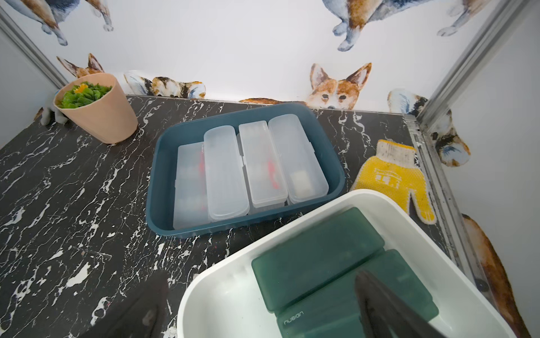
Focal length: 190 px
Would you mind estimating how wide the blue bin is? 35.1cm
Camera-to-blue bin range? 45.1cm
